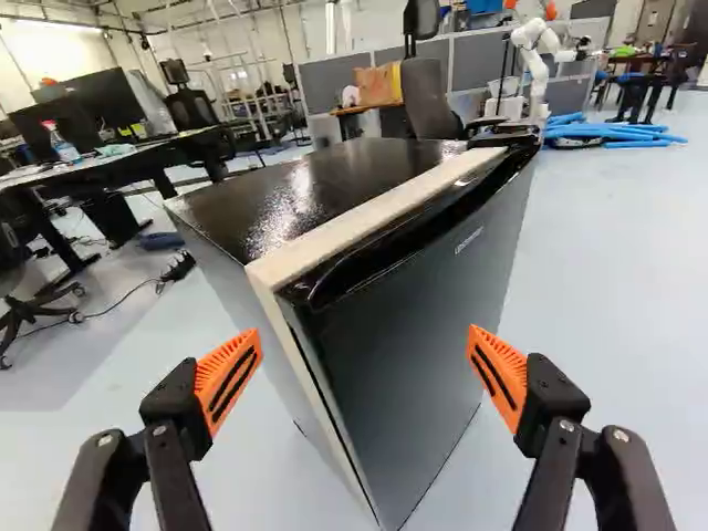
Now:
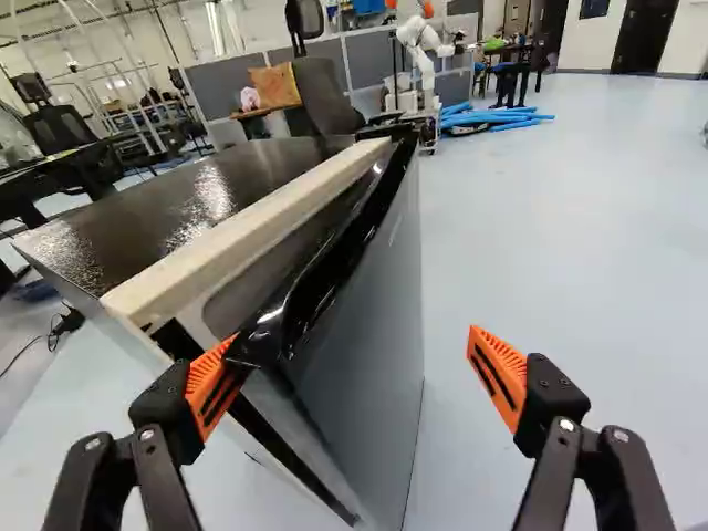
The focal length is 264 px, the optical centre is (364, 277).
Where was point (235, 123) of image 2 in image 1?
[333, 118]
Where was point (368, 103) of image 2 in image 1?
[466, 106]
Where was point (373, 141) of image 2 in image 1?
[484, 150]
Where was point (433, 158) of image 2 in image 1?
hidden
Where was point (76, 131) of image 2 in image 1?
[205, 113]
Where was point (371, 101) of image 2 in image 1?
[469, 104]
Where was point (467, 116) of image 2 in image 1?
[577, 128]
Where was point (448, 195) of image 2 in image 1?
[540, 212]
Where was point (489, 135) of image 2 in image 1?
[602, 152]
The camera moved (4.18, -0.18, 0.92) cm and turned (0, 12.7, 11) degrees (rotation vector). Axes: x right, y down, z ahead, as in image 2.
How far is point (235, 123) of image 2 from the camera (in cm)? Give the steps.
Match in image 1: (333, 118)
Lens distortion: small
Without the rotation = (333, 118) rotated by (0, -12.7, -11) degrees = (239, 123)
Disparity in x = 239 − 235 = 4 px, too small to triangulate
Depth ≈ 288.0 cm
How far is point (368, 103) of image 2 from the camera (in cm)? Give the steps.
Match in image 1: (466, 106)
Lens distortion: small
Without the rotation = (466, 106) rotated by (0, -12.7, -11) degrees = (371, 103)
Disparity in x = 371 − 368 = 3 px, too small to triangulate
Depth ≈ 342.8 cm
